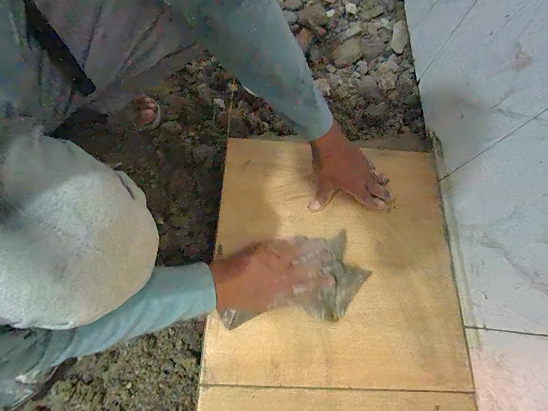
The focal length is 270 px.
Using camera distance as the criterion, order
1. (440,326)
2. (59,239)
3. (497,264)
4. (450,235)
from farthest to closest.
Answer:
(450,235) → (440,326) → (497,264) → (59,239)

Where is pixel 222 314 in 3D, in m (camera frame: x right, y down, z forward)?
(-0.075, 0.160, 0.393)

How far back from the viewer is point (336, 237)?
45.4 cm

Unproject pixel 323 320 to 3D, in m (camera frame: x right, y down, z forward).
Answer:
(0.074, 0.173, 0.402)

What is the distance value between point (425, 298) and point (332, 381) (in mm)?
193

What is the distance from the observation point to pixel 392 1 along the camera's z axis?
738mm

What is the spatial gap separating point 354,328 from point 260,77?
1.240ft

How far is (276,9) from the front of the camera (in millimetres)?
301

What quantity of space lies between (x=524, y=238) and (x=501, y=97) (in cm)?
23.1

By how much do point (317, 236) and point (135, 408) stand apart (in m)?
0.367

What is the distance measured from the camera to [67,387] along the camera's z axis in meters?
0.380

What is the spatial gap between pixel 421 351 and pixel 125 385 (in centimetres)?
44.1

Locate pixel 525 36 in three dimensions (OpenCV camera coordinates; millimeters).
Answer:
(331, -223, 354)

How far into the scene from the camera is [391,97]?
2.039 feet

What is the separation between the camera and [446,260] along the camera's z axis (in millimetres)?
453

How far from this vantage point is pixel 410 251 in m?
0.459

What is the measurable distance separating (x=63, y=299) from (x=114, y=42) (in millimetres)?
341

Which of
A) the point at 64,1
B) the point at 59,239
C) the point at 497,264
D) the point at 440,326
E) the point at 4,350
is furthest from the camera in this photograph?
the point at 440,326

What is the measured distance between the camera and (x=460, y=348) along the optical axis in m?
0.410

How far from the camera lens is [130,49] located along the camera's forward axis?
1.178 feet

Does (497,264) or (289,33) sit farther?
(497,264)

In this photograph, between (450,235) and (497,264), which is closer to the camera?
(497,264)

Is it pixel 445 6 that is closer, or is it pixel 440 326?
pixel 440 326
